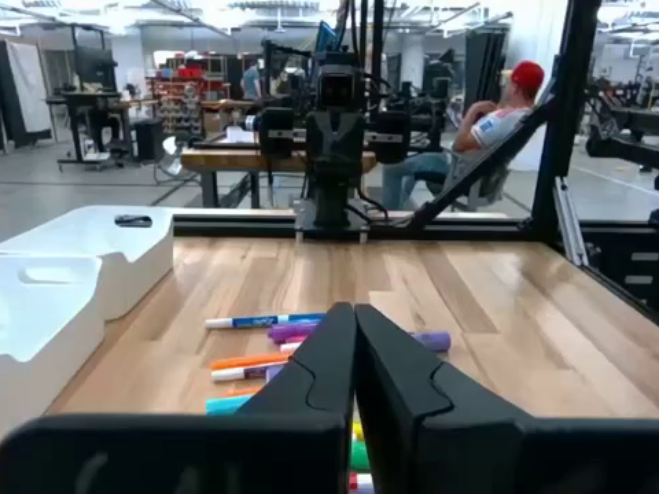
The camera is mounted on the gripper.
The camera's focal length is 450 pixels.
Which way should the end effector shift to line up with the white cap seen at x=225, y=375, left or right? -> left
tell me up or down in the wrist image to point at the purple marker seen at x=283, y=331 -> down
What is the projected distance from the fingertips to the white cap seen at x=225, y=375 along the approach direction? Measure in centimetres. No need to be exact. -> 24cm
